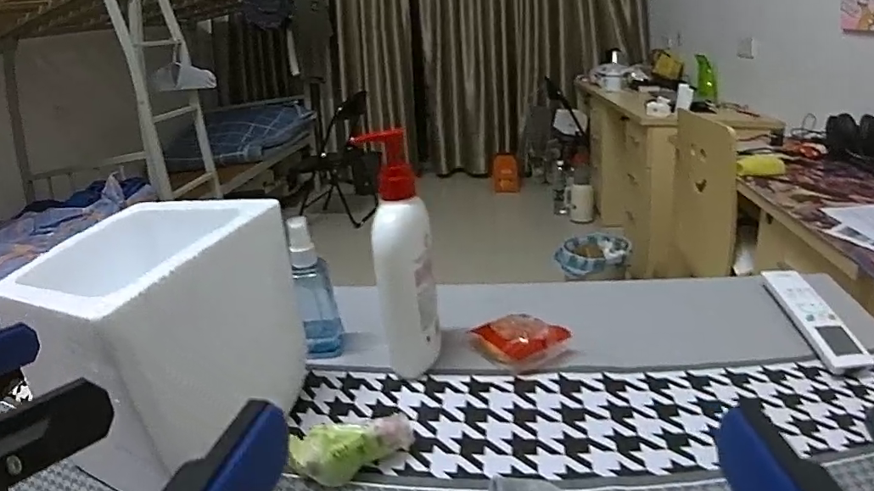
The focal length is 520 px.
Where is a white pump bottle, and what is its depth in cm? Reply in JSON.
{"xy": [406, 273], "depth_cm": 38.6}
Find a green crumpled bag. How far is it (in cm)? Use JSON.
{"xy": [338, 446], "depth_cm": 29.9}
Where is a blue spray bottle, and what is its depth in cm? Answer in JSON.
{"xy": [314, 294], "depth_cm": 43.4}
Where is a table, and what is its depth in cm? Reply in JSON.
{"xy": [635, 306], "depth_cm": 51.8}
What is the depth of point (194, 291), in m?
0.266
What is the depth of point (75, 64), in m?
2.081
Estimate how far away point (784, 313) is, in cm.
48.3
